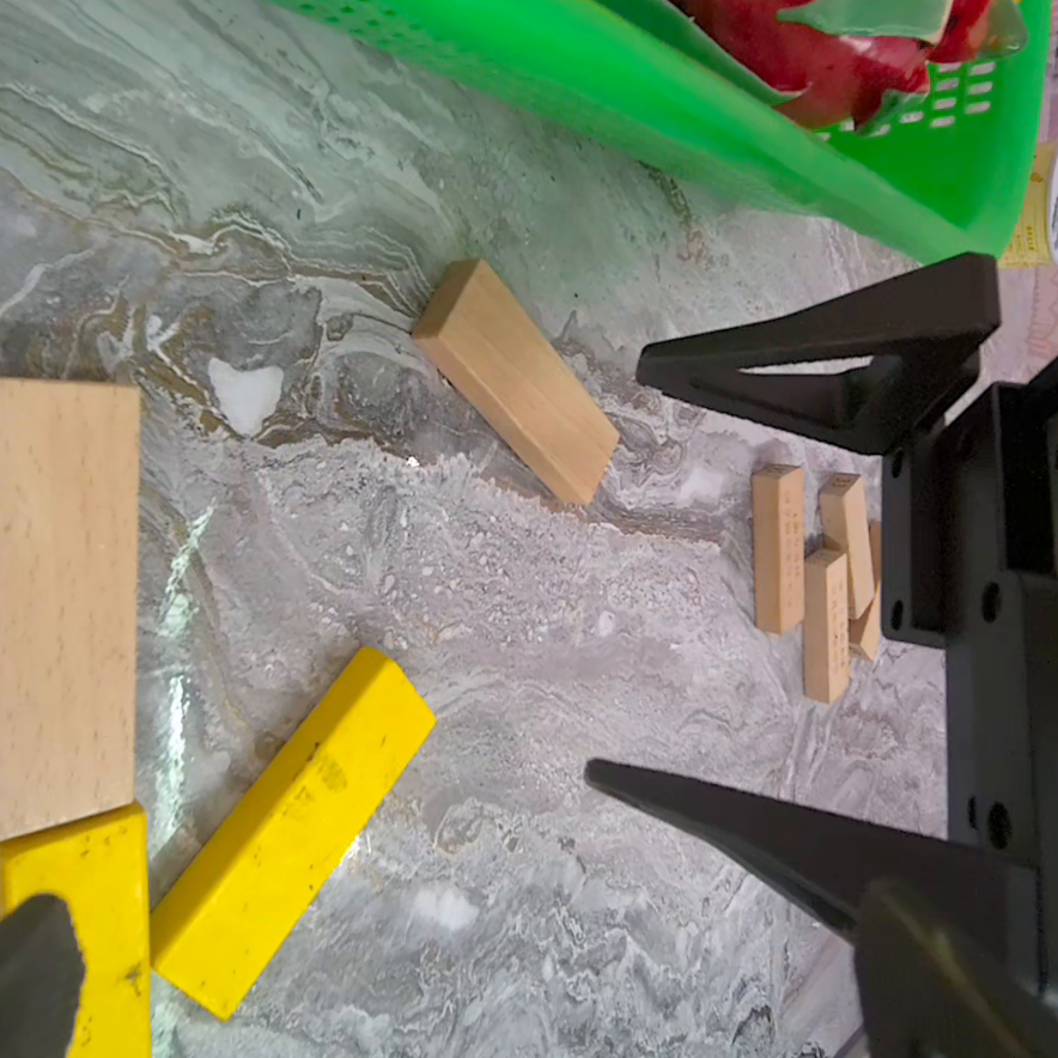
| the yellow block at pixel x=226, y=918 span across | 32 mm |
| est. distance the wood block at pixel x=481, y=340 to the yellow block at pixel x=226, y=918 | 162 mm |
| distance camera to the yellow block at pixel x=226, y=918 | 203 mm |
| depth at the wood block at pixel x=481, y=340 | 245 mm |
